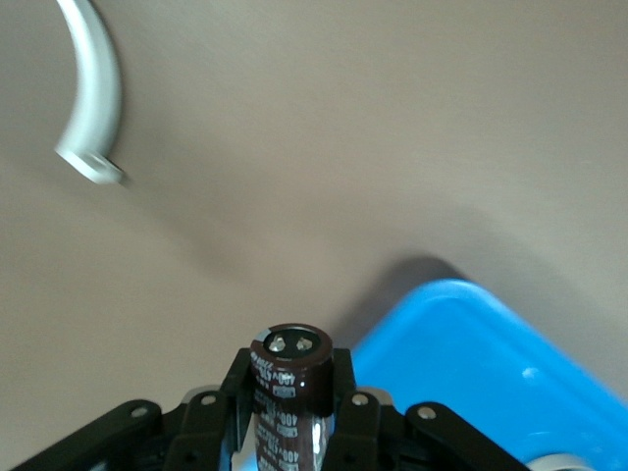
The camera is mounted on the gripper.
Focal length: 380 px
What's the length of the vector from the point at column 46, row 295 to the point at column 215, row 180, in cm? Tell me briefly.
Straight line: 16.8cm.
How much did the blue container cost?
Can't tell from the photo
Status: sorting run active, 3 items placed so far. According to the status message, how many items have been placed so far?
The status message says 3 items have been placed so far.
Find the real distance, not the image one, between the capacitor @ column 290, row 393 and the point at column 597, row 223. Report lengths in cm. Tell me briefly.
Around 26.5cm.
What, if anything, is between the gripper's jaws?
A dark brown capacitor
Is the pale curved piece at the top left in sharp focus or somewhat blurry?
The pale curved piece looks somewhat blurry.
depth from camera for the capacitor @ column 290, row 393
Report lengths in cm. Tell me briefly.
It's about 12.7cm away.
